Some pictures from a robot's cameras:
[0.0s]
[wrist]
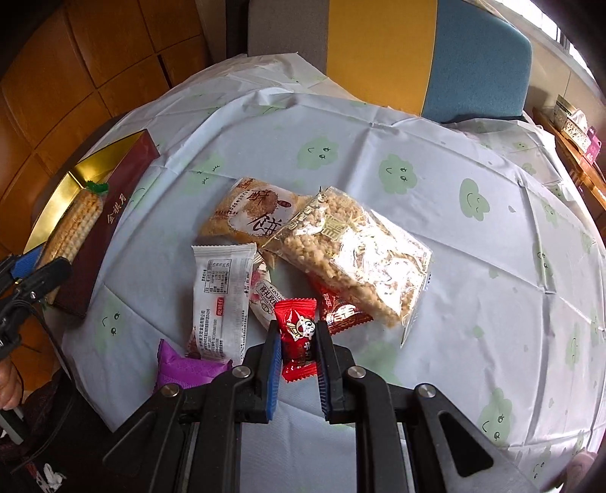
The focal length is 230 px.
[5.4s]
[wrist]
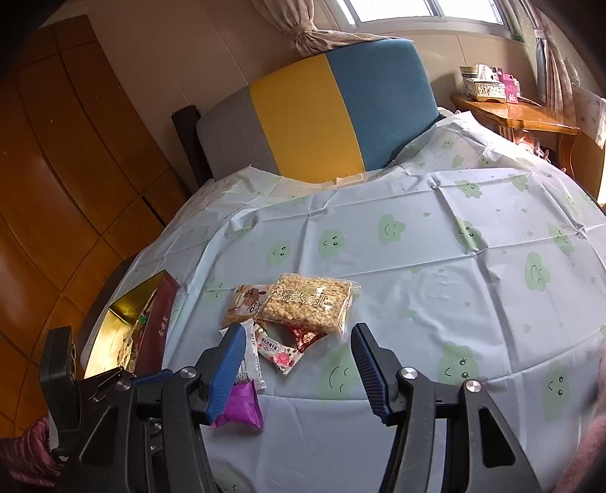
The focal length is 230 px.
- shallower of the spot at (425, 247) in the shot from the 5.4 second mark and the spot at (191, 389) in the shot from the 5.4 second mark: the spot at (191, 389) in the shot from the 5.4 second mark
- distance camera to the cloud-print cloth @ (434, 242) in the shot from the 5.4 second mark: 28.7 centimetres
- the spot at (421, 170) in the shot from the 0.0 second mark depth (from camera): 22.7 centimetres
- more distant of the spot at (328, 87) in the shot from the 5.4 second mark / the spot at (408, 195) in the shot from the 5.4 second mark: the spot at (328, 87) in the shot from the 5.4 second mark
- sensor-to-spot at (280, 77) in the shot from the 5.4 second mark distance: 74.2 centimetres
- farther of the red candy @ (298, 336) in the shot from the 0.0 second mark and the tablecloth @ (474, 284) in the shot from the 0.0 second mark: the tablecloth
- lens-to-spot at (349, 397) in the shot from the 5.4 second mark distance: 19.9 centimetres
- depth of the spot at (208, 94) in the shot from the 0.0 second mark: 39.7 centimetres
